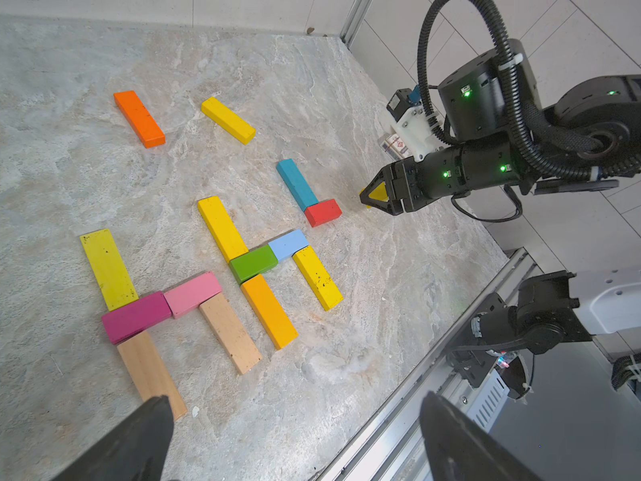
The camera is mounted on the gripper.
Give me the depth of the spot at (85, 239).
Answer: 27.1 cm.
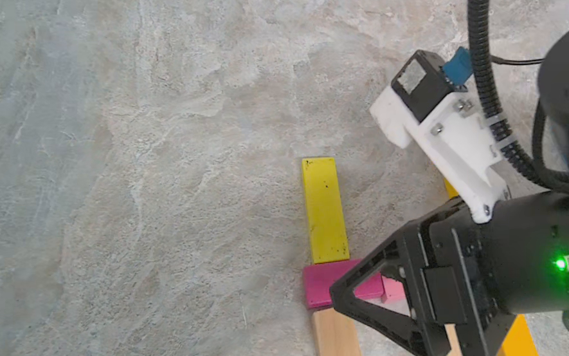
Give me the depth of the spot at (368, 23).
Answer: 46.3 cm.
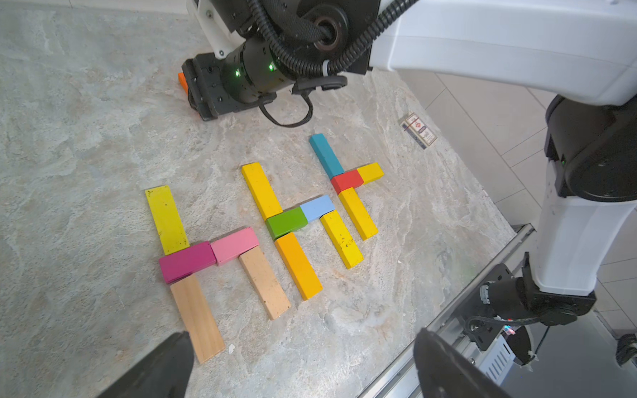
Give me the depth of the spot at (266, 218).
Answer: 35.6 cm.
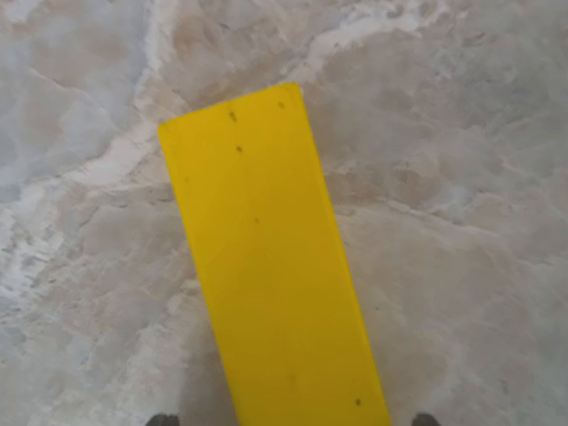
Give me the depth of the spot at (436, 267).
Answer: 10.6 cm.
